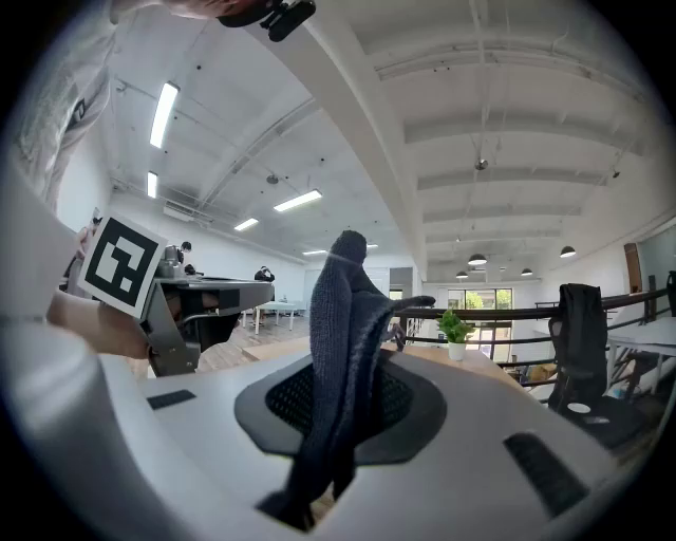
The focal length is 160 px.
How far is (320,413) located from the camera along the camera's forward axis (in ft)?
0.232

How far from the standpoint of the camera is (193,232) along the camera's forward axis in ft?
13.228

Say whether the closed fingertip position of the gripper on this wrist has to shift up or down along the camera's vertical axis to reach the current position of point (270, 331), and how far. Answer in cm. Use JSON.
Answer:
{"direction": "down", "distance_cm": 157.6}

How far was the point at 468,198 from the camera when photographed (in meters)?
3.172

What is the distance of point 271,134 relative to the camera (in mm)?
2056

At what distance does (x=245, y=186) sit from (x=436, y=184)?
4.569 meters

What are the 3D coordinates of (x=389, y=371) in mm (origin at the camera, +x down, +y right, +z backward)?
(52, 25, -71)

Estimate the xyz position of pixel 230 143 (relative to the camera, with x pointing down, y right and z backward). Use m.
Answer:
(-2.240, -1.954, -2.093)

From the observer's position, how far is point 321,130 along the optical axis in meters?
2.186

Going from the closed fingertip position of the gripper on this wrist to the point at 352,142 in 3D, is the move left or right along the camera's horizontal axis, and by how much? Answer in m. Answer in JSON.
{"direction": "right", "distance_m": 0.096}

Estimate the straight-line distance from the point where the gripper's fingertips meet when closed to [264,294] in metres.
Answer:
0.121

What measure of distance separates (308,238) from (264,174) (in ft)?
11.790

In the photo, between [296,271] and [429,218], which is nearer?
[429,218]

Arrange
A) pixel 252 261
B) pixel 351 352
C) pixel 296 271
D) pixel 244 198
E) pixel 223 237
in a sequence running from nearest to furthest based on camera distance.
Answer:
pixel 351 352 < pixel 244 198 < pixel 223 237 < pixel 252 261 < pixel 296 271

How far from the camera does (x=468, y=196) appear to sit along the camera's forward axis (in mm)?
3097

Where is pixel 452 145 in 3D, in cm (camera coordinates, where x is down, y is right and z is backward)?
(-218.3, 198.7, -207.0)

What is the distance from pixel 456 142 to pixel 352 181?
226.4 cm

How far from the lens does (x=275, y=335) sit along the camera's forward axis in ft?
11.688

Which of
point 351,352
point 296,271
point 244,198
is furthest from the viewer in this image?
point 296,271

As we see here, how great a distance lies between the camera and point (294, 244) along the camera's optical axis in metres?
6.807

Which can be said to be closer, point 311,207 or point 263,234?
point 311,207

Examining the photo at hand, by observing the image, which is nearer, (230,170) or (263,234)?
(230,170)

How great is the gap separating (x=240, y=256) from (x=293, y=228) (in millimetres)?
2171

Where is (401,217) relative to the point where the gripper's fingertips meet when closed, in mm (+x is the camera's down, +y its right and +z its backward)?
(-751, 843, -1936)

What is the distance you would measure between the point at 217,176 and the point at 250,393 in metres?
4.563

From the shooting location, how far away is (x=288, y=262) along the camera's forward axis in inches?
264.75

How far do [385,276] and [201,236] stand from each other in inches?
261.89
